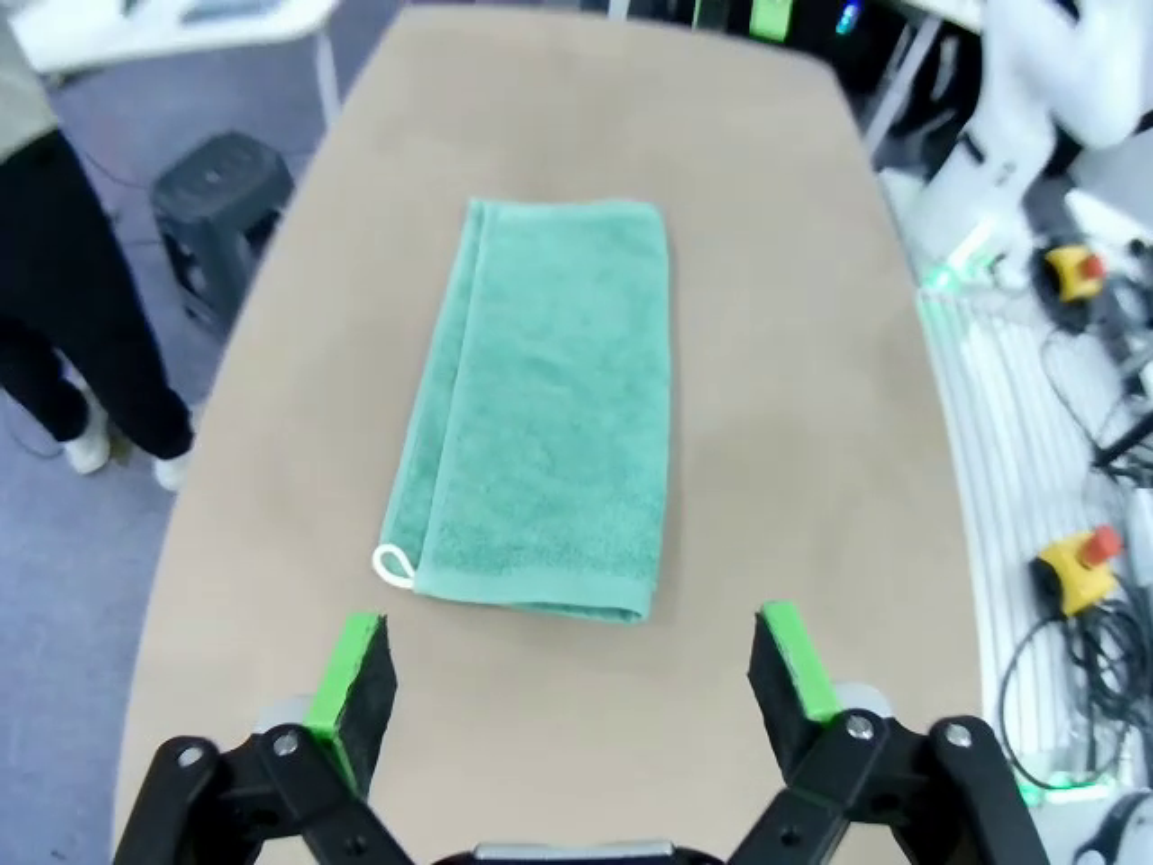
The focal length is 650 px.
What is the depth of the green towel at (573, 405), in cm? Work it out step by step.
Actual span ≈ 17.8 cm
Edge pixels: (421, 385), (669, 418)
Span in the image = √((669 - 421)² + (418 - 385)²) = 250 px
Distance = focal length × actual span / span in the image = 650 × 17.8 / 250 = 46.3 cm
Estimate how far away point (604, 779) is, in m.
0.352
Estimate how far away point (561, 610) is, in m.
0.394
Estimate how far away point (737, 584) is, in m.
0.417
